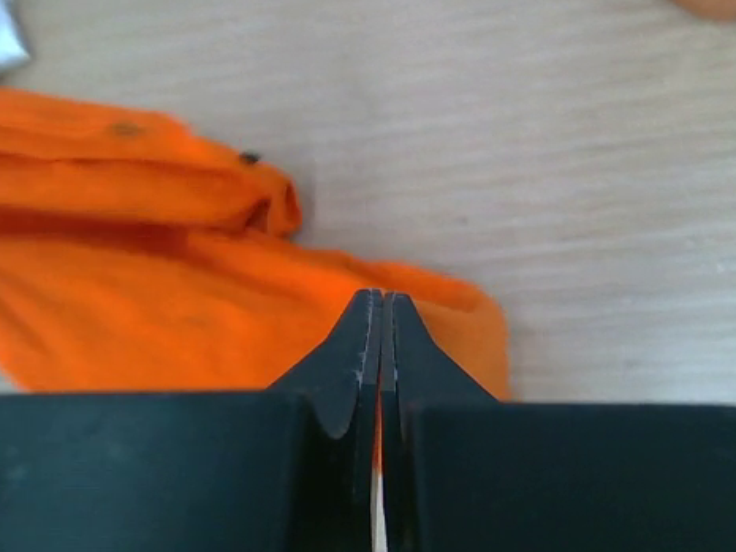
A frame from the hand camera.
1. From the camera, how far is point (10, 147)?
[A] 50.8cm
[B] 32.7cm
B
2. Compute the depth difference, point (263, 38) minus point (72, 236).
[A] 75.8cm
[B] 144.3cm
[C] 20.9cm
[D] 39.8cm
C
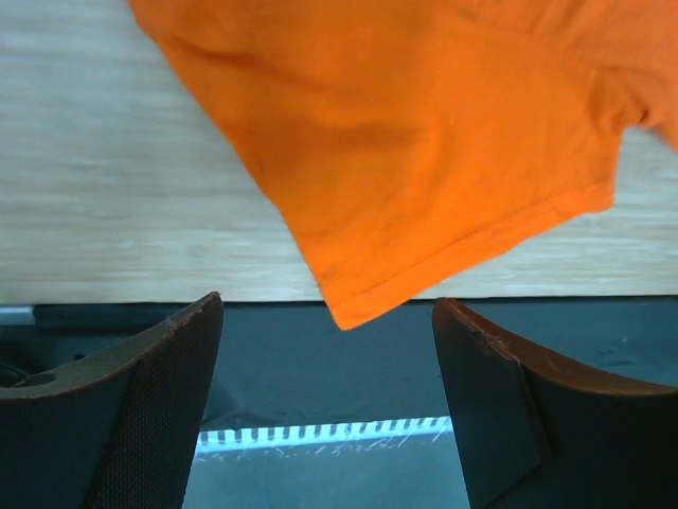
3. From the camera, how far is point (392, 461)?
[A] 33.1cm
[B] 49.5cm
A
4. Compute the depth difference, point (371, 406) minus point (232, 361).
[A] 4.4cm
[B] 3.1cm
A
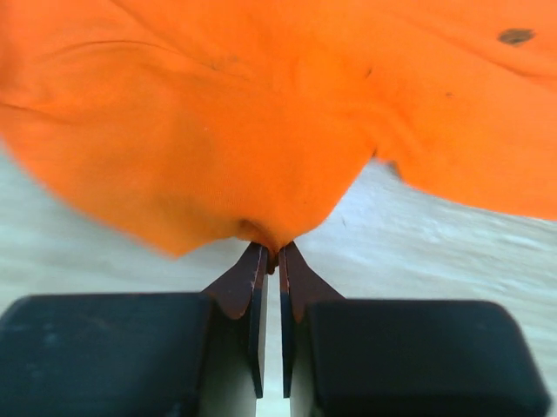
5. From the camera, how far is point (441, 380)?
[A] 3.0cm
[B] 8.5cm
[C] 5.0cm
[D] 1.8cm
A
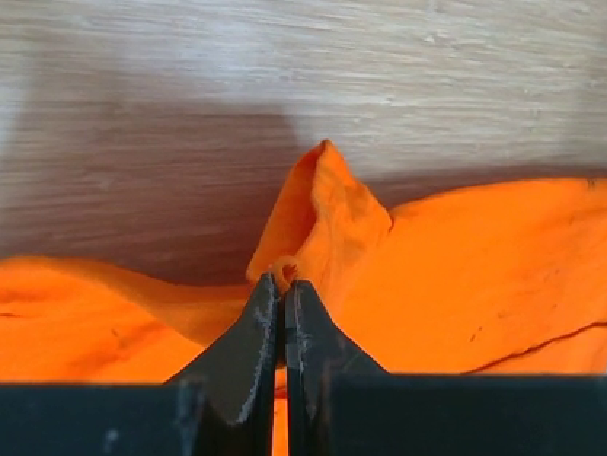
6. From the camera, how far is point (93, 95)?
[A] 5.6cm
[B] 22.9cm
[C] 11.3cm
B
